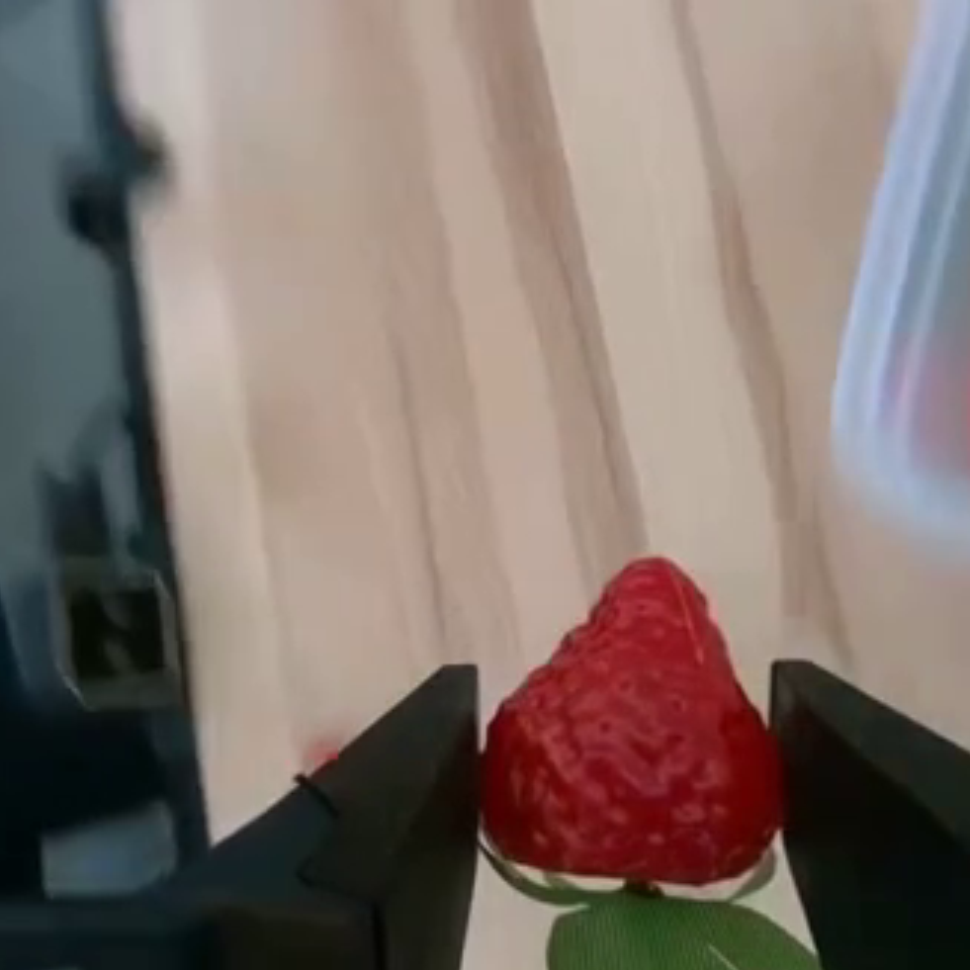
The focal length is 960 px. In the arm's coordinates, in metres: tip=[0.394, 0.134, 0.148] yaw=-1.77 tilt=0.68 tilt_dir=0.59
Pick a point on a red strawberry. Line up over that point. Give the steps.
Red strawberry: pixel (630, 737)
Going straight down, the gripper lands at: (624, 702)
Error right in the image ≈ 0.010 m
Error up in the image ≈ -0.002 m
Image right, in the arm's axes = (cos(yaw), sin(yaw)) = (cos(-1.77), sin(-1.77)) = (-0.198, -0.980)
Image up, in the arm's axes = (-sin(yaw), cos(yaw)) = (0.980, -0.198)
Move = error right × image right + error up × image up = 0.010 × (-0.198, -0.980) + (-0.002) × (0.980, -0.198) = (-0.004, -0.009) m
Goal = tip + move = (0.394, 0.134) + (-0.004, -0.009) = (0.390, 0.125) m
Distance to move = √((-0.004)² + (-0.009)²) = 0.010 m
Already lined up (within 0.02 m)? 0.010 < 0.02, so yes
